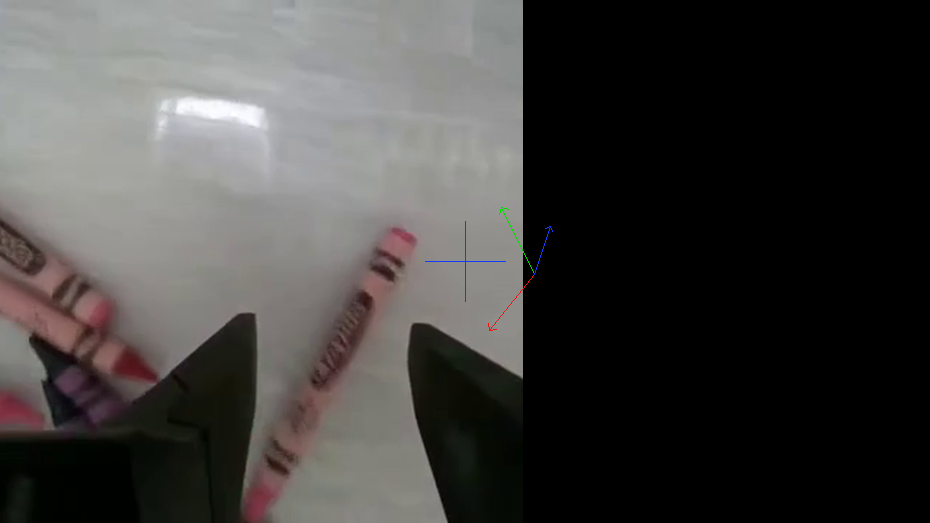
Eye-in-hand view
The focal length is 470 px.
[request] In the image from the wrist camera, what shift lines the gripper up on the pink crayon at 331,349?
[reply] Right by 0.2 cm, down by 1.4 cm
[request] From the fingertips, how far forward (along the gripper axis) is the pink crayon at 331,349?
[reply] Roughly 2.1 cm
